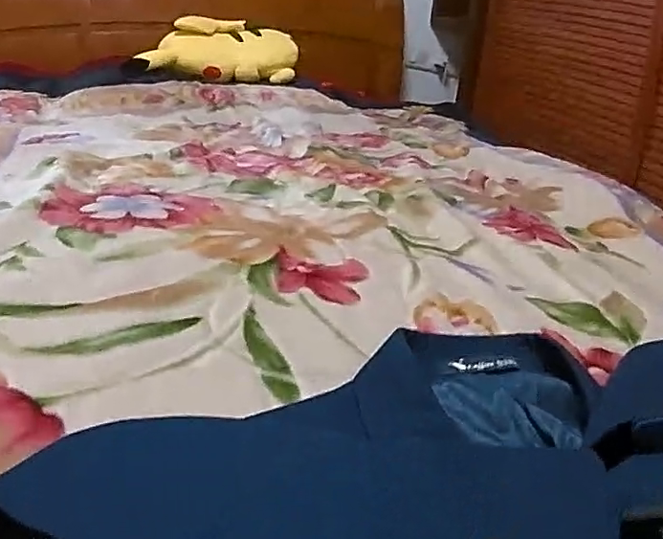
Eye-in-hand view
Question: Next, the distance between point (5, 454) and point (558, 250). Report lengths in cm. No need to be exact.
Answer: Around 63 centimetres.

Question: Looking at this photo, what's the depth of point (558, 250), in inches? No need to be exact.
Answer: Around 27 inches.

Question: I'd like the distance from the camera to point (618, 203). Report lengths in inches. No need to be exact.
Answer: Around 34 inches.

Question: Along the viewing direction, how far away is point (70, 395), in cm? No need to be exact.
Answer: Around 30 centimetres.

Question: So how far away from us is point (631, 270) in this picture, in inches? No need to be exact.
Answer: Around 28 inches.

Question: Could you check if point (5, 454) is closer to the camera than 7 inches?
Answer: No.

